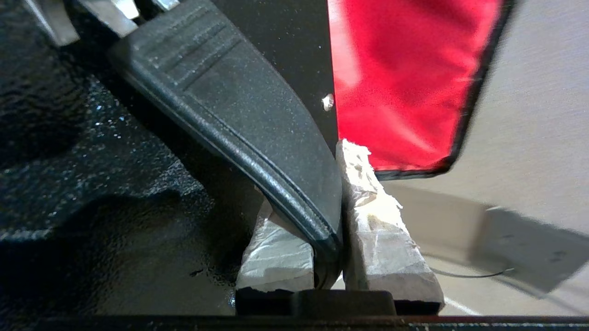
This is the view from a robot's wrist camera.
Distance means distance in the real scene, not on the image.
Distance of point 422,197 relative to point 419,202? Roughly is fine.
Around 1 centimetre
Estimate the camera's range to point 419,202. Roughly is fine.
Around 39 centimetres
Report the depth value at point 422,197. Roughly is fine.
Around 38 centimetres
